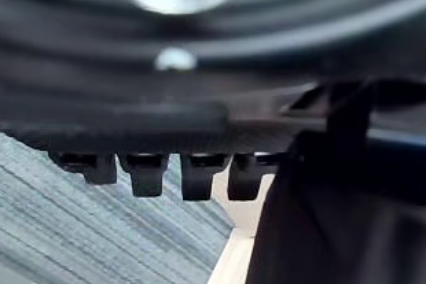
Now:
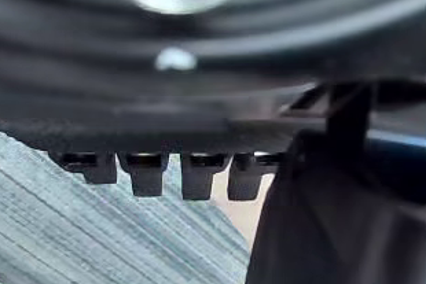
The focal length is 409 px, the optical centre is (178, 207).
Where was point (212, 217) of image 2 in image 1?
hidden
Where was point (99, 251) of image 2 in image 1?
[73, 224]
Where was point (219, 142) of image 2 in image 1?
on the gripper
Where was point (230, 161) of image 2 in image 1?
on the gripper
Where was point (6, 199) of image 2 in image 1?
out of view
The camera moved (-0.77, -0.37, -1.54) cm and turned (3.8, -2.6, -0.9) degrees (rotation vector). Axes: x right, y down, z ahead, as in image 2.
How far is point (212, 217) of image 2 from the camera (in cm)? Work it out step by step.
Match in image 1: hidden, so can't triangulate
Depth by eye ≈ 70.3 cm
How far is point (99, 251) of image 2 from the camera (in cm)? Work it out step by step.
Match in image 1: (73, 224)
Lens distortion: small
With the camera's turn undone = (73, 224) rotated by (-3.8, 2.6, 0.9) degrees = (92, 249)
Parallax in x = 92 − 99 = -7 px, too small to triangulate
Depth by eye ≈ 60.2 cm
